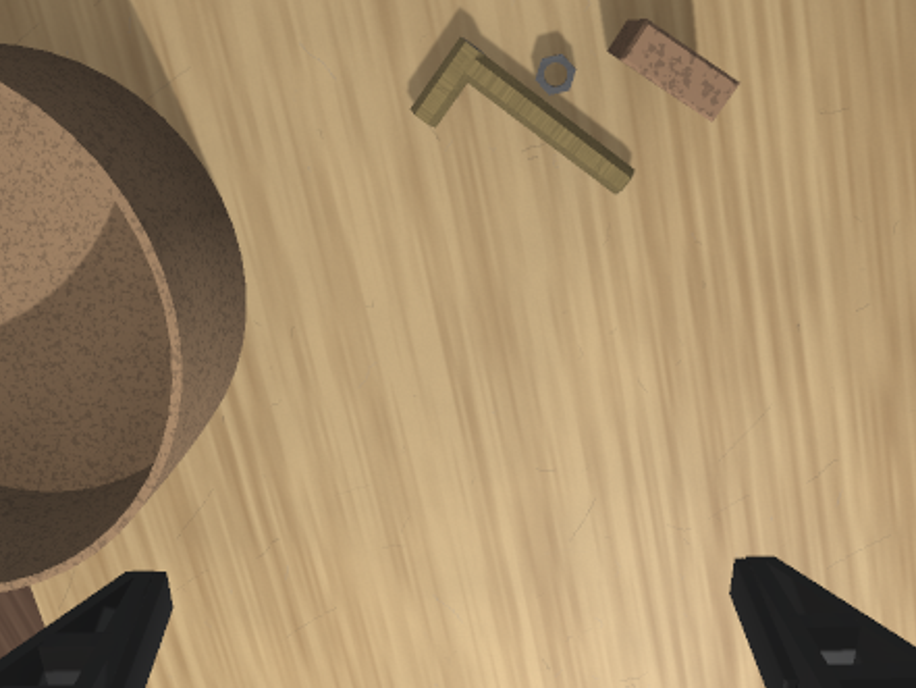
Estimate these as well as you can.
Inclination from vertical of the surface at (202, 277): 1 deg
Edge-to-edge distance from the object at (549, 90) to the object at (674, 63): 0.9 centimetres
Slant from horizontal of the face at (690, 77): 0 deg
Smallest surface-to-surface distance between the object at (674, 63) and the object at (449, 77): 2.0 centimetres
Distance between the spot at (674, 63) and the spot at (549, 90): 6.6 centimetres
